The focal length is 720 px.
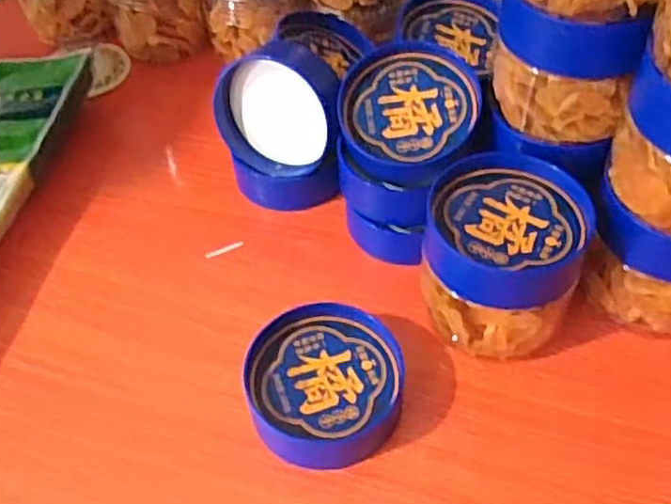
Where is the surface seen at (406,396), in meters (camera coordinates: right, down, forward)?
(0.044, 0.089, 0.450)

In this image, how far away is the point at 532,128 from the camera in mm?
448

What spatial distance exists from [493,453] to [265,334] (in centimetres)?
15.3

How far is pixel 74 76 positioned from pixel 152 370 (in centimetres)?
27.0

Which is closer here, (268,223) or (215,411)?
(215,411)

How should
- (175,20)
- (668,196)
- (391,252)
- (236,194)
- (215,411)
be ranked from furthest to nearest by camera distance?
1. (175,20)
2. (236,194)
3. (391,252)
4. (215,411)
5. (668,196)

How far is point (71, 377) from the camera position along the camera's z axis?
463 mm

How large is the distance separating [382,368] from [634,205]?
0.567 ft

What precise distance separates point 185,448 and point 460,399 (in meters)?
0.168

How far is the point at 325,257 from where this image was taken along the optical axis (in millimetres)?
529

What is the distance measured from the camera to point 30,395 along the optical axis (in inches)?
17.99

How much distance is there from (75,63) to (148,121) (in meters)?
0.084

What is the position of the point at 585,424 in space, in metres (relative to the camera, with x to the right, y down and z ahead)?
(0.149, 0.103, 0.434)

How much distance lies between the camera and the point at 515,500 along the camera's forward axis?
40.5 centimetres

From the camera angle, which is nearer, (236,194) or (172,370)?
(172,370)

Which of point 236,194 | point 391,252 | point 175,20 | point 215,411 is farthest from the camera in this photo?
point 175,20

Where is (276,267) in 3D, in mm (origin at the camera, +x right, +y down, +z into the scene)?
(-43, 11, 523)

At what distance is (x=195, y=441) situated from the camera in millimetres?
432

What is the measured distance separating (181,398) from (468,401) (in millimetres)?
178

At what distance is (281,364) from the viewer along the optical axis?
0.441 meters

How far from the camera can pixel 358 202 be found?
509 mm

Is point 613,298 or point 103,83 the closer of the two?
point 613,298

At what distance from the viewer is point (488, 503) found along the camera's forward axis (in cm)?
40.5
